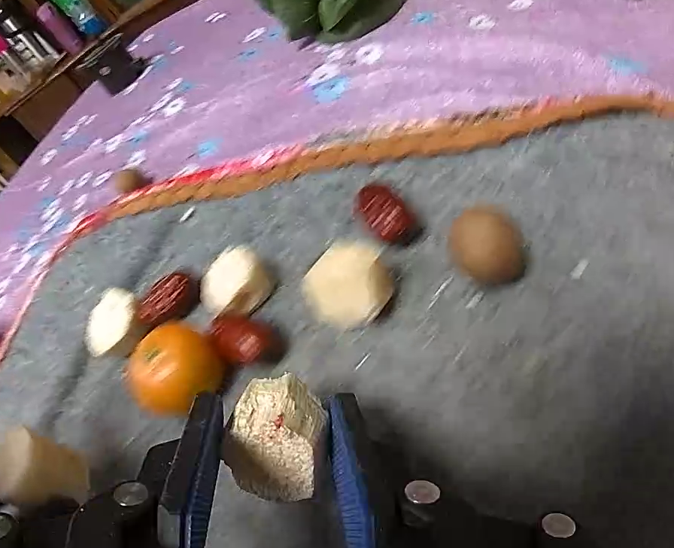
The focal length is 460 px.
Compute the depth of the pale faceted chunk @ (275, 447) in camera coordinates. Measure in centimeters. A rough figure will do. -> It's about 10 centimeters away.
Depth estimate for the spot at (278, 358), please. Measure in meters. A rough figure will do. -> The spot at (278, 358) sits about 0.16 meters away.
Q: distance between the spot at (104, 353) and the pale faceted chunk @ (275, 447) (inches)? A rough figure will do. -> Around 5 inches.
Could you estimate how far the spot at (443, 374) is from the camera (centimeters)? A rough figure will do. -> Estimated at 13 centimeters.
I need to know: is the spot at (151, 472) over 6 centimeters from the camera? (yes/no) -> Yes
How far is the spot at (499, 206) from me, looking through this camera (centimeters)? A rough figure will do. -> It's 16 centimeters away.
